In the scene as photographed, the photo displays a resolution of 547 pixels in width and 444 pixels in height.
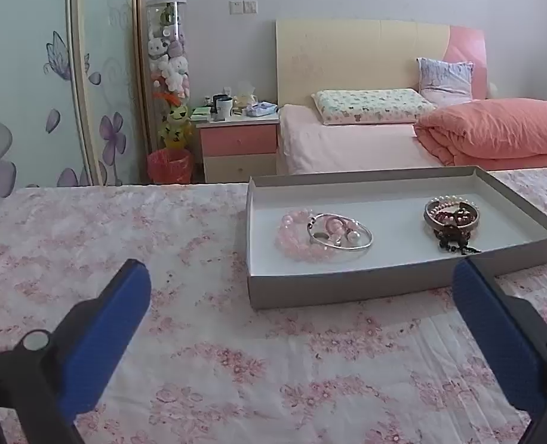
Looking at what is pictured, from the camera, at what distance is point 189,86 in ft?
7.268

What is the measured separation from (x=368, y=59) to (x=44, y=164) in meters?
1.927

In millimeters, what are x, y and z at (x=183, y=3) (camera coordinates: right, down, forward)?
(-567, -1264, 1850)

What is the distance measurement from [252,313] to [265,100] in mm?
2162

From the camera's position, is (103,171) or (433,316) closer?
(433,316)

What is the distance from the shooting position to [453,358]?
0.236 metres

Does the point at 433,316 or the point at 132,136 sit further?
the point at 132,136

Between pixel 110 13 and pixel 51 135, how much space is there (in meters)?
0.855

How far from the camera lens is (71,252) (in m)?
0.374

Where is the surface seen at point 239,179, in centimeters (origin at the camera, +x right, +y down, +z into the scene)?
(-20.3, -24.9, 215.3)

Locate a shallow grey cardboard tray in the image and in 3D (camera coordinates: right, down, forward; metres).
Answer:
(400, 286), at (0.106, 0.057, 0.298)

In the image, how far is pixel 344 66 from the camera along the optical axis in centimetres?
211.8

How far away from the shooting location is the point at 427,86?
208.0 cm

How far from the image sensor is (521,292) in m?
0.283

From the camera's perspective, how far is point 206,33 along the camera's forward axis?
6.762ft

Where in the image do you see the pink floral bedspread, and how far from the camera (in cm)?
[245, 399], 22.5 cm

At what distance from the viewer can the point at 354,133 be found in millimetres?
1722

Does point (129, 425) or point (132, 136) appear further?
point (132, 136)

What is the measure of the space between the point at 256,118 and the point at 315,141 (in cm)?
50.6
